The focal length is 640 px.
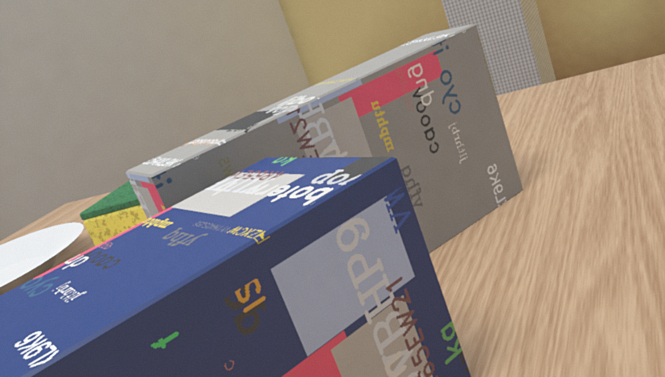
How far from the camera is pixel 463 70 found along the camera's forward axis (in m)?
0.298

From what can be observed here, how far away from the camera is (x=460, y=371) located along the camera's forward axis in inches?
7.57

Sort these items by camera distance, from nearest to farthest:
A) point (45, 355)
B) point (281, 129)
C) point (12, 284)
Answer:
point (45, 355) → point (281, 129) → point (12, 284)

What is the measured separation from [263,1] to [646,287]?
447.4 centimetres

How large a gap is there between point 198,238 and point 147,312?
0.034 m

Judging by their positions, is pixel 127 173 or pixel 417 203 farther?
pixel 417 203

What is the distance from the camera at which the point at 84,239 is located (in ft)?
1.857

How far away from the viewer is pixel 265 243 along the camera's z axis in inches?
5.99

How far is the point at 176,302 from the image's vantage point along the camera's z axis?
14.0cm

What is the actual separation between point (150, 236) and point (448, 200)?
15.5 cm

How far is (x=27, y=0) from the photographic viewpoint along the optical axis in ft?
11.130

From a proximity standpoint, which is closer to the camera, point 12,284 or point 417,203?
point 417,203

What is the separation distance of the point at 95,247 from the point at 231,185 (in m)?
0.046

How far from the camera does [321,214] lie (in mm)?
161

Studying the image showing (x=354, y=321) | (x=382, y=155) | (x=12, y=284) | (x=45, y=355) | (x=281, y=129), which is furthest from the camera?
(x=12, y=284)

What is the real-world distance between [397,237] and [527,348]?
65 millimetres

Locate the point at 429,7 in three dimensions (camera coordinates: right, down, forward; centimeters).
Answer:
(56.2, -104.9, 372.4)

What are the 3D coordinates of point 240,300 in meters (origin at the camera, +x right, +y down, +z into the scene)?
(-0.021, 0.026, 0.149)

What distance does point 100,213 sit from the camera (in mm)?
477

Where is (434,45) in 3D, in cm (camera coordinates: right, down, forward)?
(4.5, -6.4, 28.7)

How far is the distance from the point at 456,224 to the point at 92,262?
17.4cm

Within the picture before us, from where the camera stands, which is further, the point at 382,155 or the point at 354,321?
the point at 382,155

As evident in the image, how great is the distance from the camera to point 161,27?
12.853 feet
